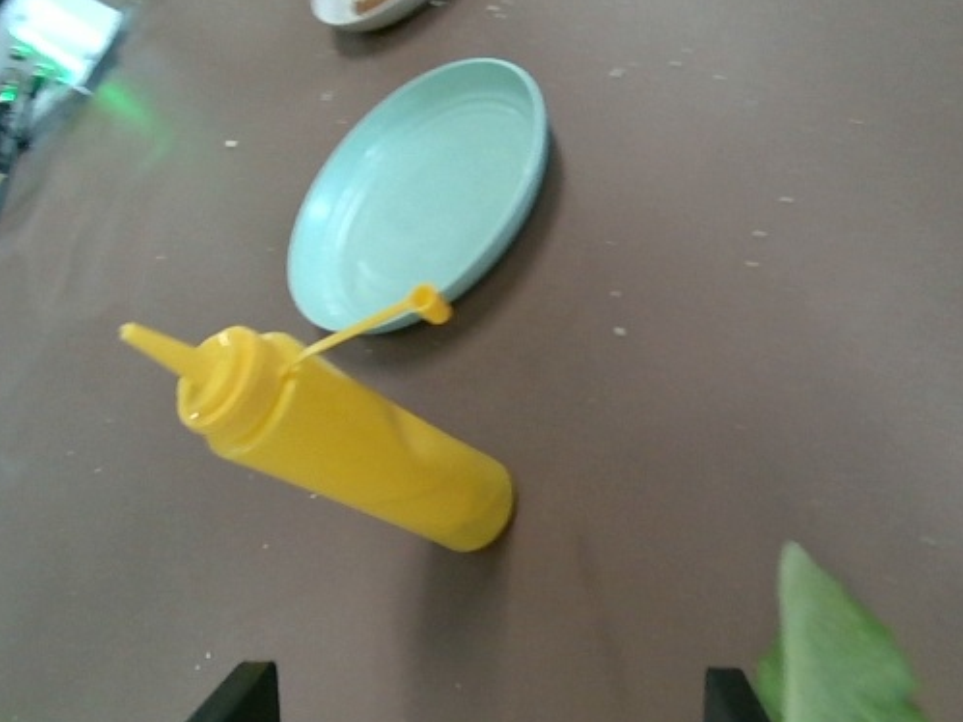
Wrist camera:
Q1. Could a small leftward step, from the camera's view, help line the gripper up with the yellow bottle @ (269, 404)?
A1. yes

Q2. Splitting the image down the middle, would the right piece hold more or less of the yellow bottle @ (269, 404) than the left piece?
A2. less

